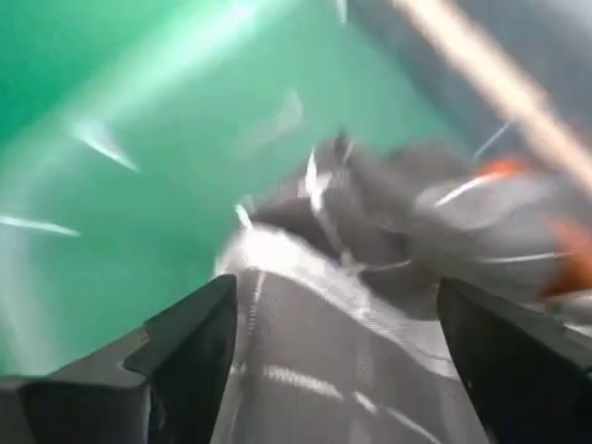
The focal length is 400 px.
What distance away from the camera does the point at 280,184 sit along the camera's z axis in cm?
26.6

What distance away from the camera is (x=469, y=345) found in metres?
0.09

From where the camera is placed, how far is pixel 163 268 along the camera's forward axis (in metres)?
0.28

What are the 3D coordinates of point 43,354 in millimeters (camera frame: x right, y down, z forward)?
(-182, 95, 287)

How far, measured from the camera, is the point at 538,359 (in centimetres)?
6.8

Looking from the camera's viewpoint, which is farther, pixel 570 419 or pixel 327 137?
pixel 327 137

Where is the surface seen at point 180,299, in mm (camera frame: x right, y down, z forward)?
(-78, 52, 270)

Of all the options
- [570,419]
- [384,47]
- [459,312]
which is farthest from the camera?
[384,47]

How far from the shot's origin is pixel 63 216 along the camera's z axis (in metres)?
0.30

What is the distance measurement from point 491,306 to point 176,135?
0.835 feet

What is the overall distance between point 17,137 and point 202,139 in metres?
0.16

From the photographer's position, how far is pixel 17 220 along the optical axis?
0.31 metres

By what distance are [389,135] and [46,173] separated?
0.853 ft

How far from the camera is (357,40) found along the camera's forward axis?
0.883ft

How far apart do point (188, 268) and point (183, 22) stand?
0.18 metres

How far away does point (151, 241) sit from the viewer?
0.925 feet

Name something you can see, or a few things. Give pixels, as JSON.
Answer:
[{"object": "grey cloth", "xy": [397, 247]}]

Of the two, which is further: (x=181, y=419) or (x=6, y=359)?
(x=6, y=359)
